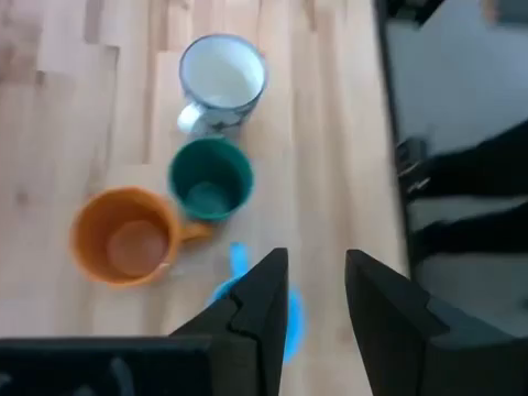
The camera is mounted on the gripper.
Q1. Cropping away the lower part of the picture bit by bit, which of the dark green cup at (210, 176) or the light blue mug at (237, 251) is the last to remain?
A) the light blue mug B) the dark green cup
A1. B) the dark green cup

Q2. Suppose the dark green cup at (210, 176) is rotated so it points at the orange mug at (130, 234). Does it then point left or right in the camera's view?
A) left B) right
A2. A) left

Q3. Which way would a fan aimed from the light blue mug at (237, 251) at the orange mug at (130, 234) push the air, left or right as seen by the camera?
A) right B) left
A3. B) left

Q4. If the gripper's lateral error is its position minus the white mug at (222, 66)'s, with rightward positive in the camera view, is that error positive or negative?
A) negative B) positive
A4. B) positive

